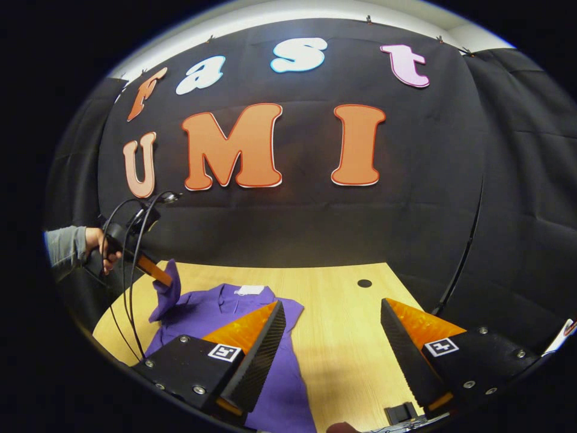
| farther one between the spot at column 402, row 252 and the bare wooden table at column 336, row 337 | spot at column 402, row 252 |
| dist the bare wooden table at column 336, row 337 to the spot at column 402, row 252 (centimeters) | 52.0 |
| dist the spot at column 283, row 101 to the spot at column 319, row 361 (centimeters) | 78.8 |
